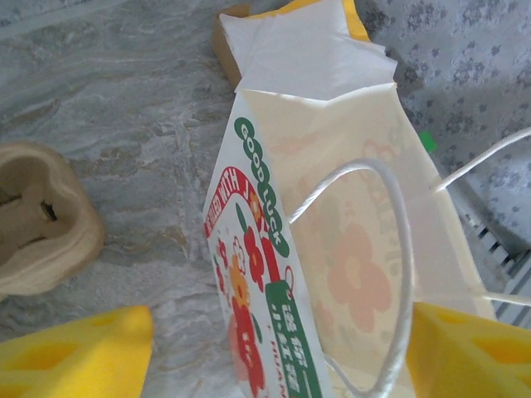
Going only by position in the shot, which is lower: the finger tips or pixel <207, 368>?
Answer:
Pixel <207, 368> is lower in the shot.
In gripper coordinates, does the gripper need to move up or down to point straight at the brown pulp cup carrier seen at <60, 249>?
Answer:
Move the gripper down.
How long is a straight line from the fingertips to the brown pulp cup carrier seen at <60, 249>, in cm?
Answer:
The gap is 23 cm.
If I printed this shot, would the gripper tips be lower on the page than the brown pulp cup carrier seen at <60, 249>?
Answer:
Yes.
